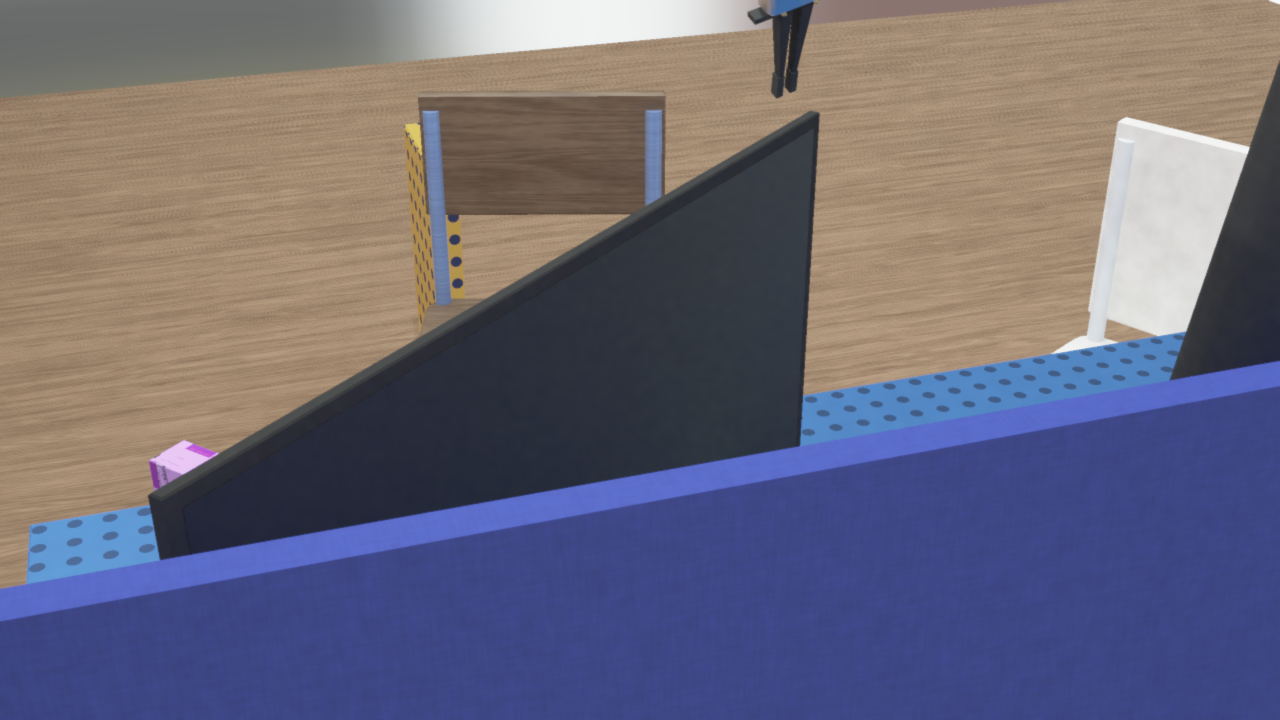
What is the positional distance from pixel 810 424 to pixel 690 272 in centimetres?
71.4

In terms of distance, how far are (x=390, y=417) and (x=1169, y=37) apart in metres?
5.871

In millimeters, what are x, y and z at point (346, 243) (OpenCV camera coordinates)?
(-814, -323, 4068)

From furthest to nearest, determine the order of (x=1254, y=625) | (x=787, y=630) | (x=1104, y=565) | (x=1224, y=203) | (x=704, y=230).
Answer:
(x=1224, y=203) > (x=704, y=230) > (x=1254, y=625) > (x=1104, y=565) > (x=787, y=630)

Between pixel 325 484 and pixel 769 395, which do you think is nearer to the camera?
pixel 325 484

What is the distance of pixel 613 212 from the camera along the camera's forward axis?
8.482ft

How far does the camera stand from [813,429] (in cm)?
158.2

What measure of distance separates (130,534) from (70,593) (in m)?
0.932

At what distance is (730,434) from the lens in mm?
1016

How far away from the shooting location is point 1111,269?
2.458 metres

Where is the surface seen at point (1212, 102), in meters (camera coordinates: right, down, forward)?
(2.024, -0.910, 5.187)

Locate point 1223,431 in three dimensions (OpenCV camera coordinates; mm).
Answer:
(263, 32, 660)

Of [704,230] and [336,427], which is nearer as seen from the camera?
[336,427]

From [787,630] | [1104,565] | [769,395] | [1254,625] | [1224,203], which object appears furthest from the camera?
[1224,203]

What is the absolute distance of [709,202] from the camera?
2.962 ft

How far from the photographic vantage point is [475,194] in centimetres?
256.7

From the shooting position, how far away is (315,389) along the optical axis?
3.326m

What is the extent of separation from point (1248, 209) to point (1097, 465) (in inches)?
12.17

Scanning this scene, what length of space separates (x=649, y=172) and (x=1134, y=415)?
6.377 ft

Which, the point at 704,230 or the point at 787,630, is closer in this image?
the point at 787,630

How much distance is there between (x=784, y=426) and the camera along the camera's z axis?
1.093 meters

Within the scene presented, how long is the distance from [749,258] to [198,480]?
468 mm

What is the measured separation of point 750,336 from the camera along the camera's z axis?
1.003 m
